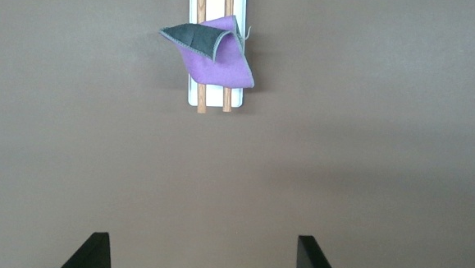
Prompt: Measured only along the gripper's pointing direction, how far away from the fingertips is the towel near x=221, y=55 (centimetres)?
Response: 33.7

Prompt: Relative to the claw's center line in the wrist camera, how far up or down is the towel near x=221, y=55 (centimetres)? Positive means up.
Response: 15.1

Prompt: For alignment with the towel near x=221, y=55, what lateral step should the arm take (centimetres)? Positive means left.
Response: -0.4

